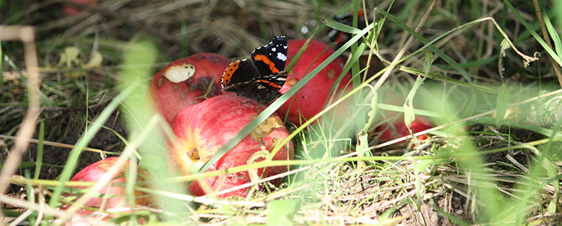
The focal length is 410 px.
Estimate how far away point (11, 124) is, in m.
0.30
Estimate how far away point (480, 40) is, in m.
0.34
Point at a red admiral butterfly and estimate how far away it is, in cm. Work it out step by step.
Pixel: (258, 72)
Edges: (226, 91), (287, 46)
Span in the image = sqrt((287 - 226)^2 + (91 - 46)^2) = 76 px
Physical span: about 4.3 cm
Distance = focal length * physical span / span in the image = 410 * 4.3 / 76 = 23.2 cm
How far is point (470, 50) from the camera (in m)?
0.35
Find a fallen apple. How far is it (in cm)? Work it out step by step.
Pixel: (216, 132)
Edges: (171, 143), (291, 144)
Span in the image = sqrt((291 - 171)^2 + (144 - 143)^2) = 120 px
Physical span: about 6.6 cm
Distance = focal length * physical span / span in the image = 410 * 6.6 / 120 = 22.6 cm
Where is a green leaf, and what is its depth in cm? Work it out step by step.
Pixel: (413, 91)
Edges: (412, 139), (428, 51)
Span in the image = sqrt((428 - 412)^2 + (139 - 51)^2) = 89 px
Physical span: about 4.4 cm
Distance = focal length * physical span / span in the image = 410 * 4.4 / 89 = 20.3 cm
